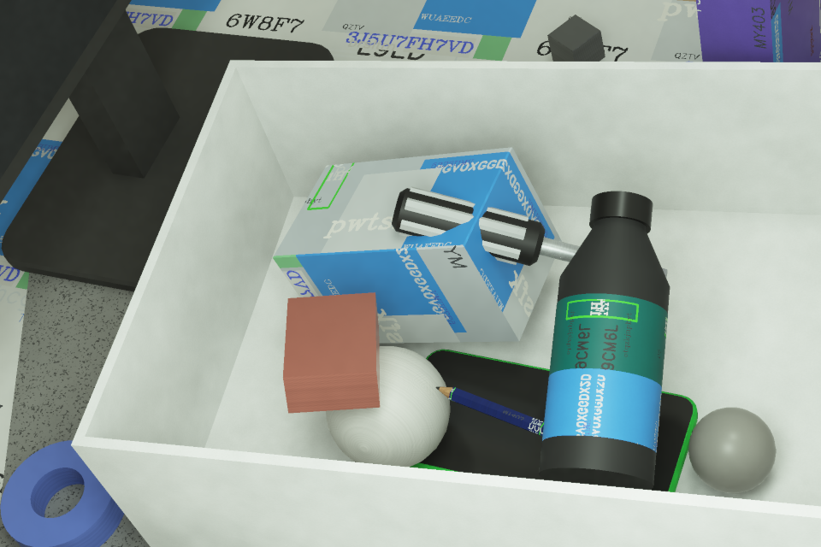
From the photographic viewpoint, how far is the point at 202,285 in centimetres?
83.6

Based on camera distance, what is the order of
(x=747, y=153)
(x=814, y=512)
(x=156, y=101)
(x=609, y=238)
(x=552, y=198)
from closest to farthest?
(x=814, y=512), (x=609, y=238), (x=747, y=153), (x=552, y=198), (x=156, y=101)

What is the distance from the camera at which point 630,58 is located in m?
0.965

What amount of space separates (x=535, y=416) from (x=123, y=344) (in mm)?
221

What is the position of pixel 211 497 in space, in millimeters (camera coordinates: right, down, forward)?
(-98, 110, 734)

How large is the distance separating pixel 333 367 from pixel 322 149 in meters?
0.216

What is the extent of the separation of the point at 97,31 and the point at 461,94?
23.0 cm

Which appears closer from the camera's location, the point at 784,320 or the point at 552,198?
the point at 784,320

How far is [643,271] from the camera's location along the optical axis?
69.8 centimetres

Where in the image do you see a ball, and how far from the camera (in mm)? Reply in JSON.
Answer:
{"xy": [732, 449], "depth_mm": 726}

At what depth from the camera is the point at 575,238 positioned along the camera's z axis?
0.879 metres

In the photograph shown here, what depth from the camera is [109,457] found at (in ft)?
2.375

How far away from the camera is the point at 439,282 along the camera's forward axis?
78.1 centimetres

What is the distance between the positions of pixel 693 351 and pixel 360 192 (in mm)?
202

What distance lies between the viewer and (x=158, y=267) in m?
0.786

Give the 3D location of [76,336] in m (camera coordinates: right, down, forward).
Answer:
(-0.207, 0.039, 0.926)

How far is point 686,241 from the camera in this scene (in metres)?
0.859

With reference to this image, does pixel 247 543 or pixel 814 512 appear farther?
pixel 247 543

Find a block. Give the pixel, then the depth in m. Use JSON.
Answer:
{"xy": [576, 42], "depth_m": 0.950}
